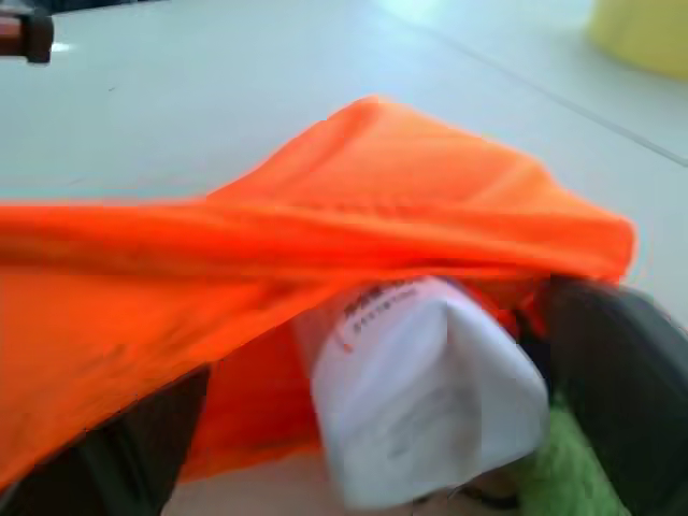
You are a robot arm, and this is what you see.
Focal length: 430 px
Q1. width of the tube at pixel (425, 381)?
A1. 3.8 centimeters.

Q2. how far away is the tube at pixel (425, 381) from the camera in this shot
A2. 7.3 centimeters.

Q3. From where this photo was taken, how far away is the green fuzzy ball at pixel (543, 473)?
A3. 8.4 centimeters.

